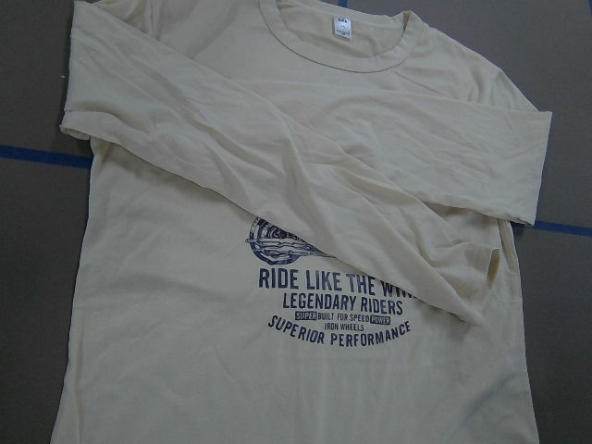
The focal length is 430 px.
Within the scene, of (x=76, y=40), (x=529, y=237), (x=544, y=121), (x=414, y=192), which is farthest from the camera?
(x=544, y=121)

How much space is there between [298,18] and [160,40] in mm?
146

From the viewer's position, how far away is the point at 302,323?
1.169 feet

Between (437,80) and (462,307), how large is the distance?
0.846 ft

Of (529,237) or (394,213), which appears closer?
(394,213)

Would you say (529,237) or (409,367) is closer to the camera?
(409,367)

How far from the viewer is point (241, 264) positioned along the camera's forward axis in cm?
35.6

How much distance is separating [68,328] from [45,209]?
0.092 meters

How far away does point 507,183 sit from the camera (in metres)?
0.464

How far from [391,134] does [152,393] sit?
12.74 inches

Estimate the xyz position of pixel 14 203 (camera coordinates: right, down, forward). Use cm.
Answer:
(-21.0, -1.6, 31.9)

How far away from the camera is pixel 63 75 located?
35.8 cm

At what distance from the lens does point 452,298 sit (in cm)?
39.0

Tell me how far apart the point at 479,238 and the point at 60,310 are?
15.09 inches

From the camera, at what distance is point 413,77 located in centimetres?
47.7

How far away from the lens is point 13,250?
31.0 centimetres

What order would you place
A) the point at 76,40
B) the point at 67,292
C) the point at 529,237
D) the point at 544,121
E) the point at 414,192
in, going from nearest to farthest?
the point at 67,292
the point at 76,40
the point at 414,192
the point at 529,237
the point at 544,121

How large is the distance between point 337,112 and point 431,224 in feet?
0.476

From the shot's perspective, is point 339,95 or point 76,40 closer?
point 76,40

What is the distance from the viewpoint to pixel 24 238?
314mm

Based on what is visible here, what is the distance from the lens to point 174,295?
0.333 m

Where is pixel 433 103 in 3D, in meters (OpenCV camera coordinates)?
(0.150, -0.133, 0.473)

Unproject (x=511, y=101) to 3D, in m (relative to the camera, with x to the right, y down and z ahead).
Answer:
(0.258, -0.148, 0.516)
